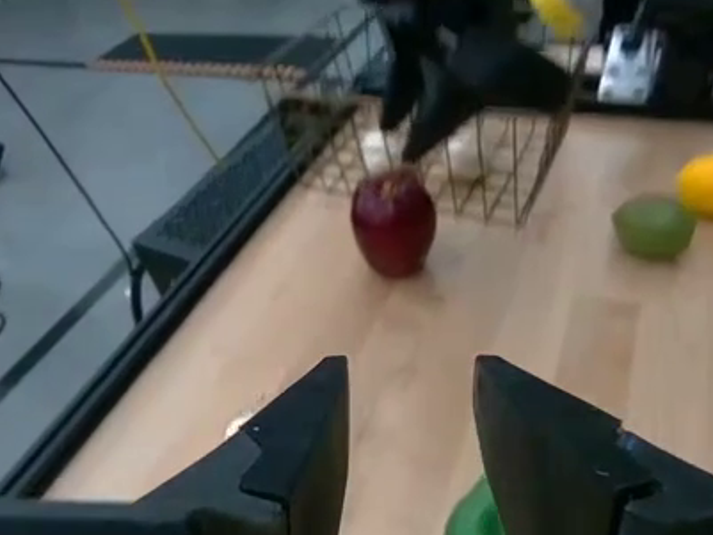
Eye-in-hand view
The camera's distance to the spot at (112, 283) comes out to 191.0 cm.
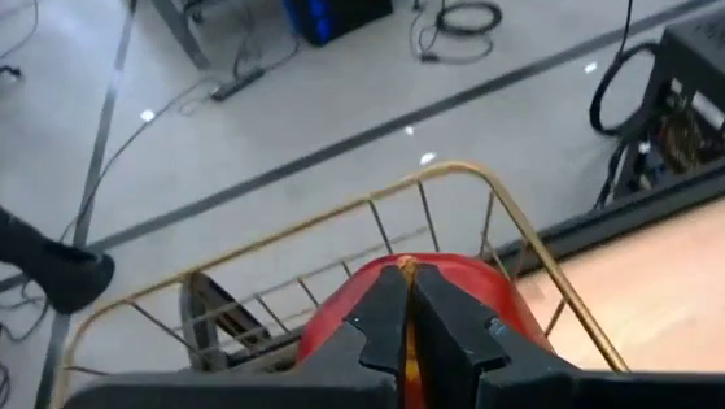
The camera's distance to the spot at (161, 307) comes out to 138.0 cm.
